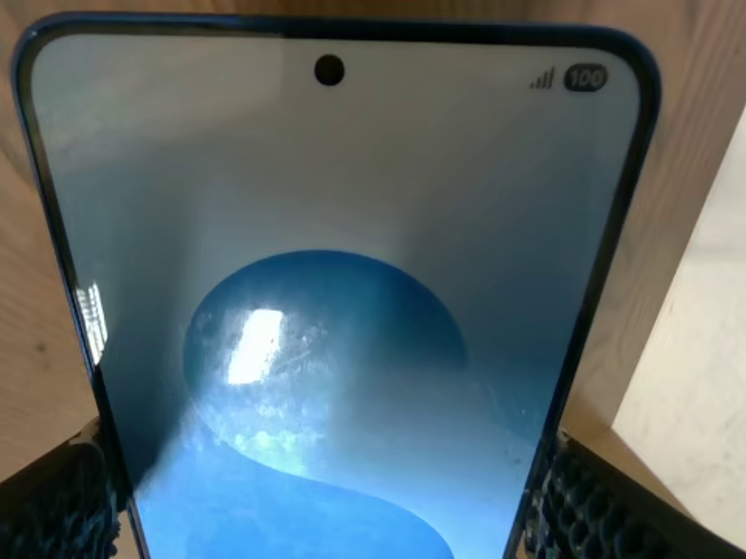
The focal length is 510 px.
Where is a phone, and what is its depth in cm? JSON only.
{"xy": [336, 187], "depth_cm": 6.7}
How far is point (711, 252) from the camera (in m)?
0.41
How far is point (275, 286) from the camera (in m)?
0.07
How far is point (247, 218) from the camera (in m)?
0.07
